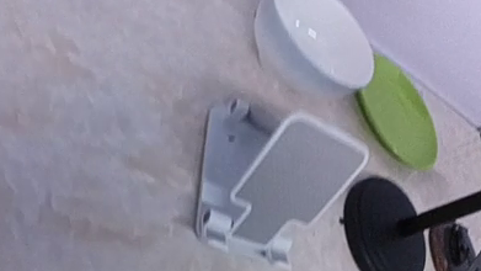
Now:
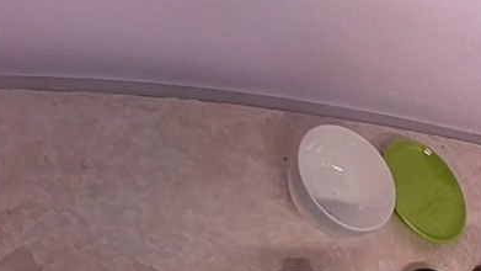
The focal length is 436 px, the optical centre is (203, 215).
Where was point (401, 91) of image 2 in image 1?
[391, 16]
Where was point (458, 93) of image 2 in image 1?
[447, 42]
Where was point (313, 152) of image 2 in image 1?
[290, 2]
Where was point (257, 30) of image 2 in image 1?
out of view
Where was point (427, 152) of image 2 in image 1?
[406, 79]
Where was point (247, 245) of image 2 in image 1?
[191, 65]
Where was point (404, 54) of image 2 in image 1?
out of view
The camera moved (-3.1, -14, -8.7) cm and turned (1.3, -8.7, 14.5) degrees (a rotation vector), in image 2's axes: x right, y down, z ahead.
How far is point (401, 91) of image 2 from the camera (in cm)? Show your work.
Same point in image 1: (391, 16)
Lens distortion: too large to triangulate
Depth by eye ≈ 55.3 cm
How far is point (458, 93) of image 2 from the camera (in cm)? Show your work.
Same point in image 1: (447, 42)
Lens distortion: too large to triangulate
Depth by eye ≈ 56.1 cm
